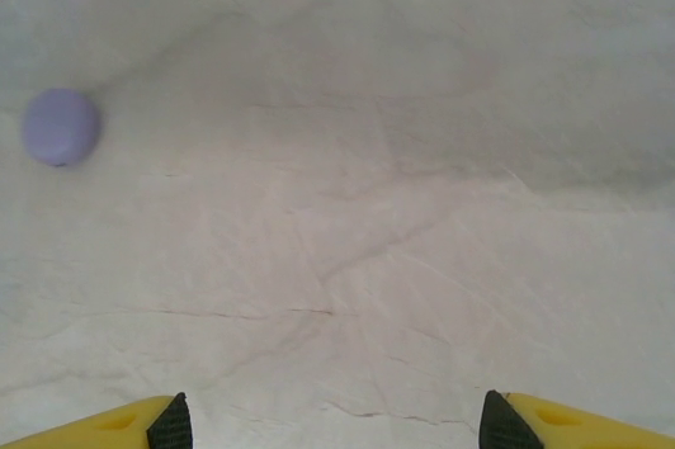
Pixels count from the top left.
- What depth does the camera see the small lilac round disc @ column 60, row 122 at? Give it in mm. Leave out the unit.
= 302
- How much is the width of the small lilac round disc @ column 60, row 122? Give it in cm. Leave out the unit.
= 4.9
